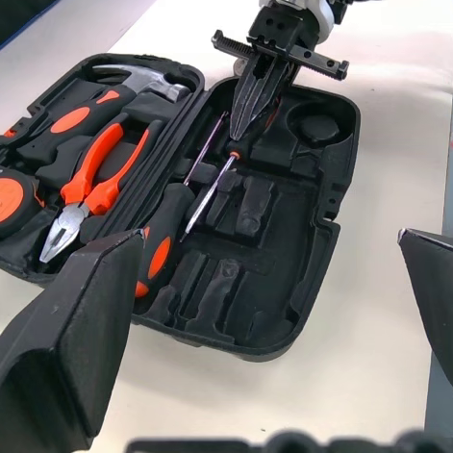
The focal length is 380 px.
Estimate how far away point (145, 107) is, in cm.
33.8
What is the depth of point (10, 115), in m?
0.39
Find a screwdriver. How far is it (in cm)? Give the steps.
Position in the image: (160, 231)
Endpoints: (162, 196), (188, 208)
Span in pixels = √((188 - 162)² + (208 - 196)²) = 29 px
Physical span ≈ 2.0 cm
Depth = focal length · physical span / span in pixels = 380 · 2.0 / 29 = 26.2 cm
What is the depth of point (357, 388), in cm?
22.4
